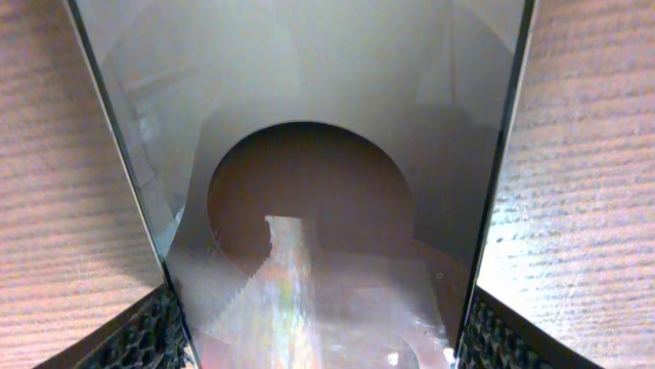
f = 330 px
**Question:** How far is pixel (349, 87) from where the picture was taken, in millimetres? Roughly is fine.
**Answer:** 64

**Question:** I want to know how far the glossy phone at pixel (307, 196) is from the camera. (Unit: millimetres) Roughly is fine.
**Answer:** 75

**Question:** depth of pixel (276, 54)
(Unit: millimetres) Roughly is fine.
**Answer:** 62

**Question:** Is the separation between pixel (346, 130) and the camera under 35 mm?
**Answer:** No.

**Question:** At what distance from the camera does pixel (559, 126) appear, in millimetres? Roughly is fine.
**Answer:** 73

**Question:** what is distance of pixel (118, 150) to the camera
(Unit: millimetres) Roughly is fine.
**Answer:** 77

**Question:** So how far away from us is pixel (534, 50) in this picture, in millimetres? Roughly is fine.
**Answer:** 66

